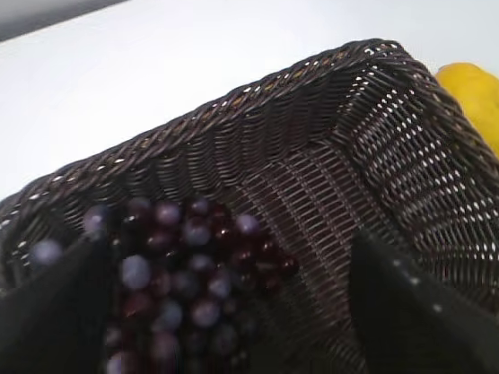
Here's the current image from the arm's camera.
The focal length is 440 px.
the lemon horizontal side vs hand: right
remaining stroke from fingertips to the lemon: 25.7 centimeters
